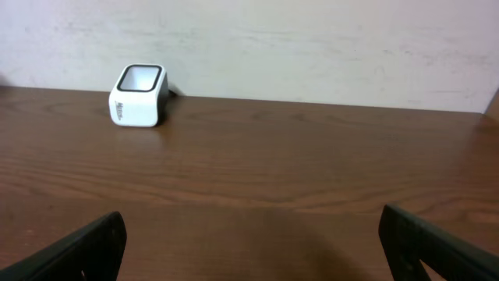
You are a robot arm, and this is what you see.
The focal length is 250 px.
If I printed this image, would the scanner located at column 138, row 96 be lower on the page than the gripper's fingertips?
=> No.
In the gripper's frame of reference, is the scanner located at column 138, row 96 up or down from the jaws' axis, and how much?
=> Down by 1.8 inches.
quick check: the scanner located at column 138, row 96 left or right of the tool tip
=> Left.
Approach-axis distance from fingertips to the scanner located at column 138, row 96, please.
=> About 14.6 inches.
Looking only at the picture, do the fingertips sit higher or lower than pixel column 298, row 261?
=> Higher.
